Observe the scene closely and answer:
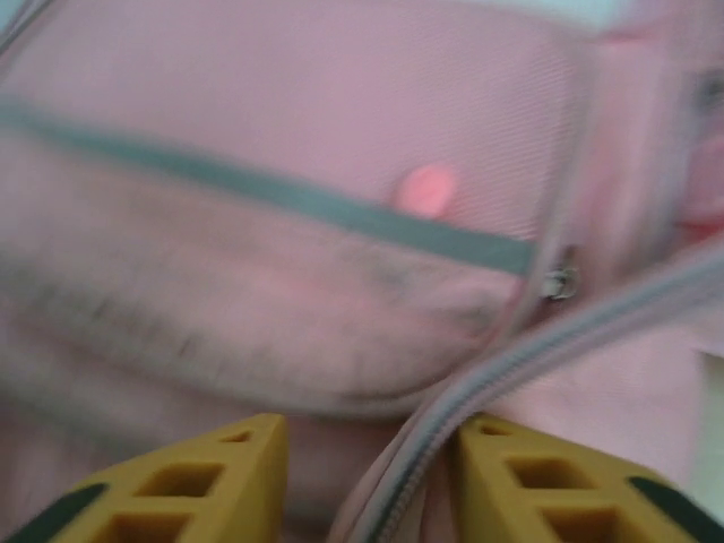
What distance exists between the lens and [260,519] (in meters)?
0.07

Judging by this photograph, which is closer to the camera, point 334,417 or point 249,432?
point 249,432

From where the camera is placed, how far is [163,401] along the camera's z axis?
12.8 cm

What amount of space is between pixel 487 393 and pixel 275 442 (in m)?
0.04

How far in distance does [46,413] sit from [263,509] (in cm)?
9.5

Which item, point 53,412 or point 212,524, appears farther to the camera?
point 53,412

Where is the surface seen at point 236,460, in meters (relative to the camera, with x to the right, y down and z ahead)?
(-0.019, 0.031, 0.071)

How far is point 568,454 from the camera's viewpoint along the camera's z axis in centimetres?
7.0

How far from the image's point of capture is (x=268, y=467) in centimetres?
7.8

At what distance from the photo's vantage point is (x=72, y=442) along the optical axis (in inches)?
5.10

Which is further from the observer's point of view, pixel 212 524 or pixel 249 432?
pixel 249 432

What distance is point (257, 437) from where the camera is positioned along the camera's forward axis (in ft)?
0.26

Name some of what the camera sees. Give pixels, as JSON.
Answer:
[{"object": "zip", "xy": [588, 328]}]

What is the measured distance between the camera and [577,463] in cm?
6.8

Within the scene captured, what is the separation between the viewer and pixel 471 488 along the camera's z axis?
72mm

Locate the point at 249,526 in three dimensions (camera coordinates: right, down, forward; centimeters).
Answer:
(-1.7, 3.9, 6.7)
